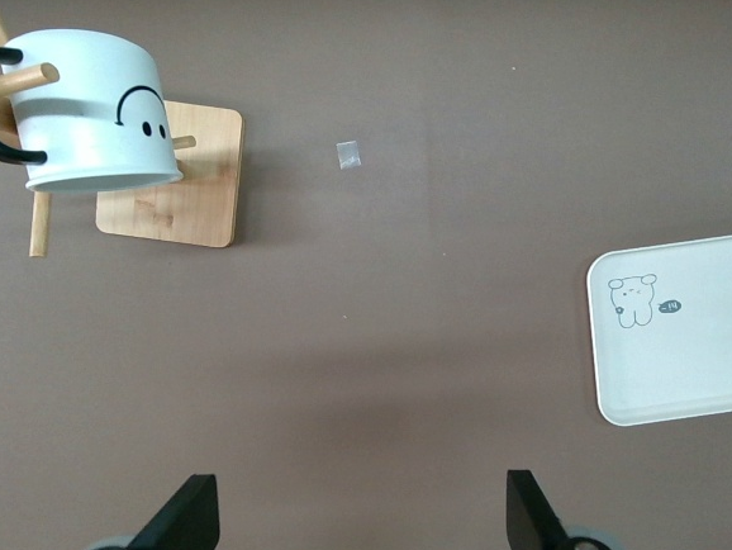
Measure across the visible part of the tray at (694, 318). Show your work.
Physical size ≈ 21.5 cm
Edges: (687, 242), (711, 413)
Size in the image = √((711 - 687)² + (413 - 242)²) = 173 px
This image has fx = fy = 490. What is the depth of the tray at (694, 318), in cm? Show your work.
Distance = focal length × physical size / size in the image = 490 × 21.5 / 173 = 60.9 cm
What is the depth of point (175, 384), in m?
0.60
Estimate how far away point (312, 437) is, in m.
0.61
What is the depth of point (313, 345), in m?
0.60
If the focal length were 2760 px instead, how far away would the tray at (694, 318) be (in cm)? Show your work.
Distance = focal length × physical size / size in the image = 2760 × 21.5 / 173 = 343.0 cm
